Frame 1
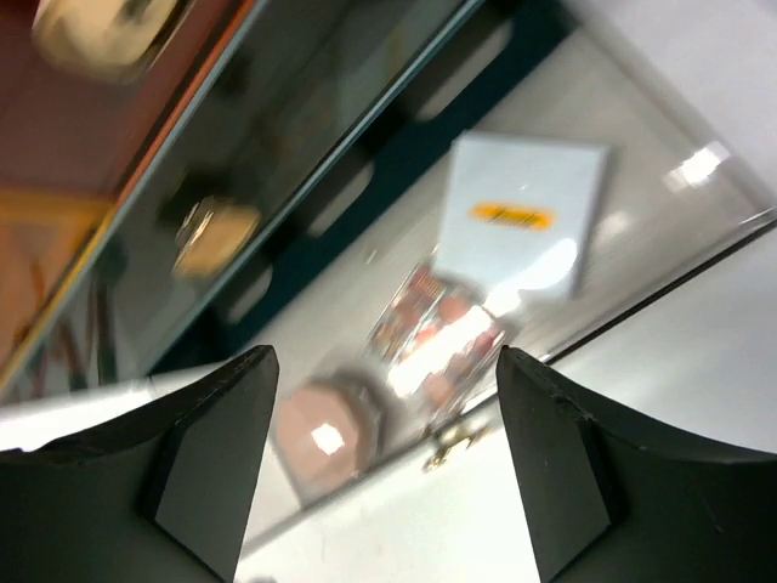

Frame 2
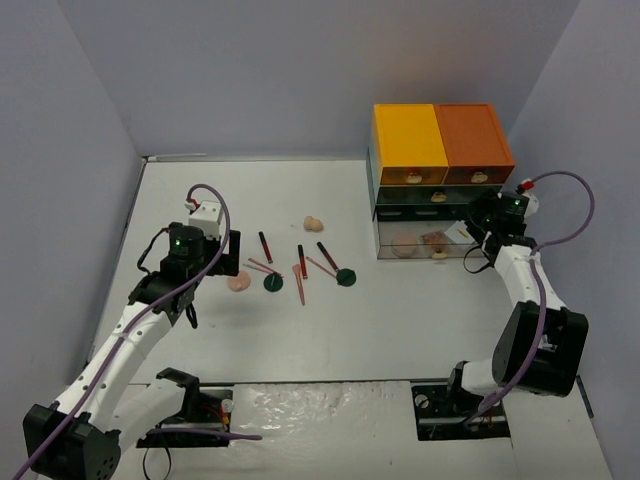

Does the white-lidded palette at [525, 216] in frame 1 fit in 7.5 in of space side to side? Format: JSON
{"estimate": true}
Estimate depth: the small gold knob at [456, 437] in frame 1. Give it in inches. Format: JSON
{"estimate_in": 11.0}
